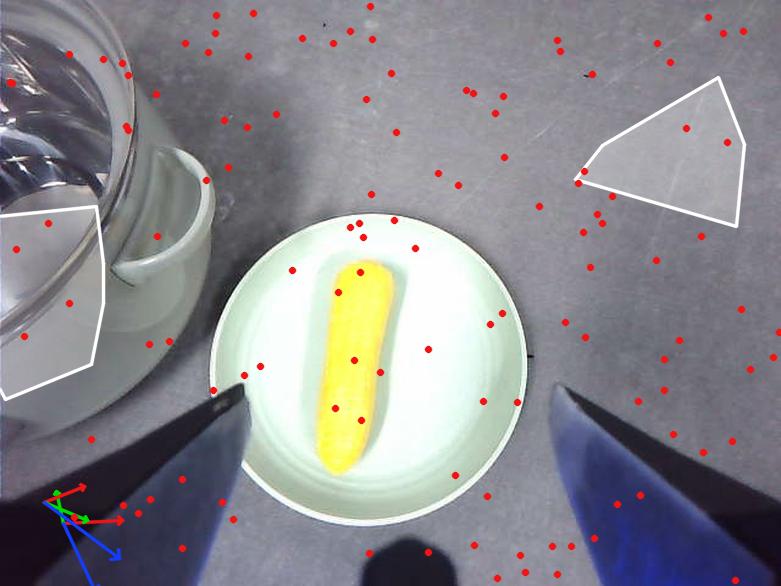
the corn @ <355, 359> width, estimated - 3cm.
